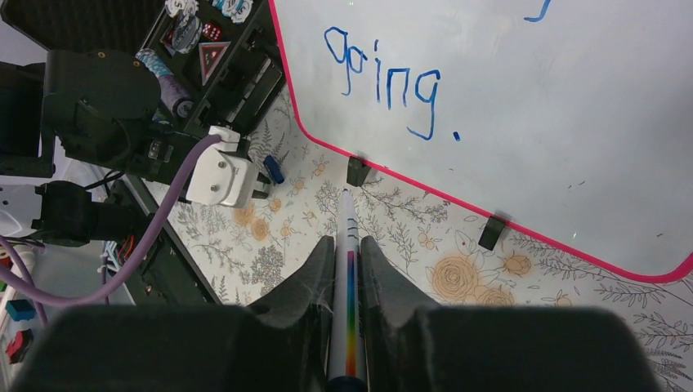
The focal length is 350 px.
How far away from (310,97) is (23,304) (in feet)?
2.829

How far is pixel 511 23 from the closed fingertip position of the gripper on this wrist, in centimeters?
15.5

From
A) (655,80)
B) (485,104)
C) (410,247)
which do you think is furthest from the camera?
(410,247)

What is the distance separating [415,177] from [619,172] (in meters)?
0.155

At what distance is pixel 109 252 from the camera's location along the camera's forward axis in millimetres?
636

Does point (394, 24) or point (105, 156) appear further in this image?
point (105, 156)

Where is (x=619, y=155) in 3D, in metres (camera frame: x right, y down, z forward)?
(0.155, -0.026, 0.202)

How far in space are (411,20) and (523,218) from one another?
16.8 centimetres

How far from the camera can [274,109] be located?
1.573ft

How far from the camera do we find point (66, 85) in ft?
0.761

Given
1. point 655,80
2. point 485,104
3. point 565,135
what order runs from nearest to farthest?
point 655,80 → point 565,135 → point 485,104

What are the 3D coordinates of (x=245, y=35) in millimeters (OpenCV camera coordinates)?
(-134, -212, 452)

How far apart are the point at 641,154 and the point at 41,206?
64.6 centimetres

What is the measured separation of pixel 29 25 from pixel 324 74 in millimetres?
581

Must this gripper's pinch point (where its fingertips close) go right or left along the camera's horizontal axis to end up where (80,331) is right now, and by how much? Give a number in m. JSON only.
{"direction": "left", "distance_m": 0.024}

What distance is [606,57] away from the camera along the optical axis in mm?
177

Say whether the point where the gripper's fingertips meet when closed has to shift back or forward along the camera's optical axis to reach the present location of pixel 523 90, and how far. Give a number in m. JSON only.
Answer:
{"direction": "forward", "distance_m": 0.065}

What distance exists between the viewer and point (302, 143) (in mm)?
444

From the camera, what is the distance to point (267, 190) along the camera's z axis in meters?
0.462

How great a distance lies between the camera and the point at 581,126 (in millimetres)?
205

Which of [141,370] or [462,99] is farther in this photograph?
[462,99]

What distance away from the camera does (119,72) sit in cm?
25.5

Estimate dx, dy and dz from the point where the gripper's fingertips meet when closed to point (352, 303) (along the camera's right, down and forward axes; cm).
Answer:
(0.2, 1.1, -4.9)

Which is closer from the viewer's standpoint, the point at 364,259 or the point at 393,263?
the point at 364,259

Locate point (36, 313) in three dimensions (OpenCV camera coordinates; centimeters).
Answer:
(-67.5, 24.4, 75.2)

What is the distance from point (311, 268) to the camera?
10.5cm

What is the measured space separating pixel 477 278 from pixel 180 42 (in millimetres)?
519
